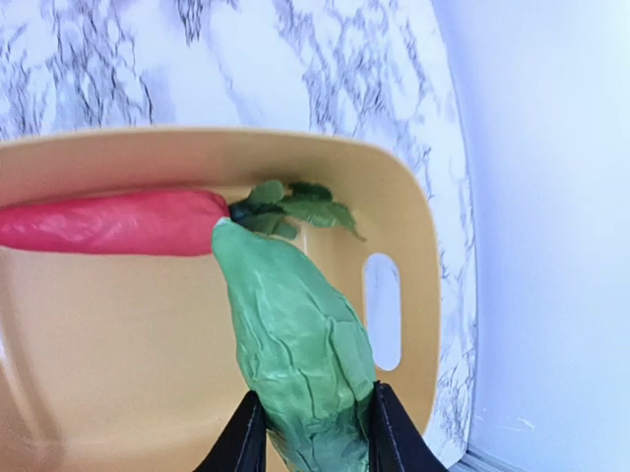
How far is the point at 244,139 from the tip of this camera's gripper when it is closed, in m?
0.101

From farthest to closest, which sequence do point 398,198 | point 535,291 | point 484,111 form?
point 484,111
point 535,291
point 398,198

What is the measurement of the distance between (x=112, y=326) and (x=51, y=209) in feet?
0.290

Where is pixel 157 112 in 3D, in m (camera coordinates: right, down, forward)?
(-0.105, -0.085, 0.213)

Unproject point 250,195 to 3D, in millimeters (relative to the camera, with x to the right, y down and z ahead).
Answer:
(-36, -25, 216)

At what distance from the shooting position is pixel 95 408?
18.7 cm

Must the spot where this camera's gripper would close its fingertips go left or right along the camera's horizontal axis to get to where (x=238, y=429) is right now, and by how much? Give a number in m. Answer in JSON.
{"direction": "left", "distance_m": 0.017}

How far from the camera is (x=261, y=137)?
132 mm

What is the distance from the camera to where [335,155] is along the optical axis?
0.548 feet

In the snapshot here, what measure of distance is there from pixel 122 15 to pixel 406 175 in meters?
0.234

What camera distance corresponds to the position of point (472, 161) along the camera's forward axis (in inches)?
15.67

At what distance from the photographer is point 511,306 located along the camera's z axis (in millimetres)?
380

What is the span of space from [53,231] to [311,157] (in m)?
0.151

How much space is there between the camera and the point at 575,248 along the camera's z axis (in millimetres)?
298

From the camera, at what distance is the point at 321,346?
80 mm

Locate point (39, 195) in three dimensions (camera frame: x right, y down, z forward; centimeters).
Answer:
(-14.6, -2.1, 14.5)

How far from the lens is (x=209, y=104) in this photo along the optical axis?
0.759ft

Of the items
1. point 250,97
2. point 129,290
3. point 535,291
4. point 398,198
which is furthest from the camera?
point 535,291

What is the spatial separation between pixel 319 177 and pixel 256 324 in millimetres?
141

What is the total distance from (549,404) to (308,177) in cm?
42.9

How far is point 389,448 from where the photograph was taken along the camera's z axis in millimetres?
63

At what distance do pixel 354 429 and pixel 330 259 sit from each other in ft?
0.570

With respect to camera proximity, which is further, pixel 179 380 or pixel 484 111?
pixel 484 111

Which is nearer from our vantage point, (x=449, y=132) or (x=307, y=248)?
(x=307, y=248)

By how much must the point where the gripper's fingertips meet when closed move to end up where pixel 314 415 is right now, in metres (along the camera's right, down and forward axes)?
(0.001, -0.005, -0.014)

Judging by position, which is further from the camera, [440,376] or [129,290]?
[440,376]

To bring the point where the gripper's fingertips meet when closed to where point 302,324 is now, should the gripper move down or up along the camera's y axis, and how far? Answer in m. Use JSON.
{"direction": "up", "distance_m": 0.030}
